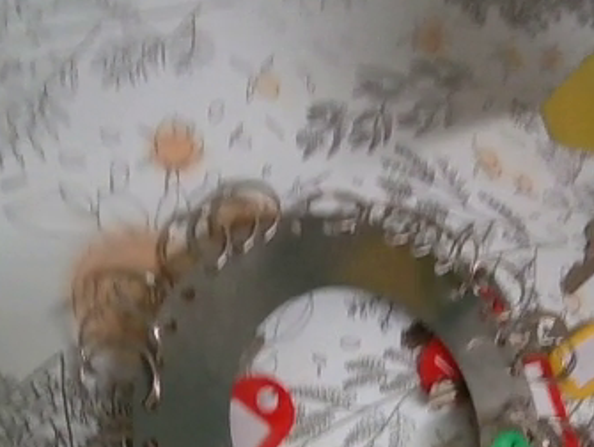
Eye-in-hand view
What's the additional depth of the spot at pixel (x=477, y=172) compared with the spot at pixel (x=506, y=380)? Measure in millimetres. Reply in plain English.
It's 53 mm deeper.
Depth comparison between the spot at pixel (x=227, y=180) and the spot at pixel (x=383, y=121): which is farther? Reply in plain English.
The spot at pixel (x=383, y=121).
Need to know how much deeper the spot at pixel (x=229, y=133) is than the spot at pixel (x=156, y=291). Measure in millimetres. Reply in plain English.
The spot at pixel (x=229, y=133) is farther by 38 mm.
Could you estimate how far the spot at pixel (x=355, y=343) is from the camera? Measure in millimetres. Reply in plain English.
I'd estimate 227 mm.
